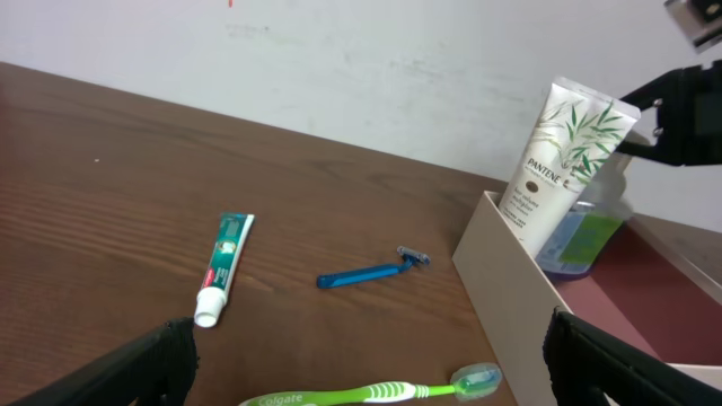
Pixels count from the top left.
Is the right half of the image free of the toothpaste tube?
yes
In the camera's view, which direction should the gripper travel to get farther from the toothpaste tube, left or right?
right
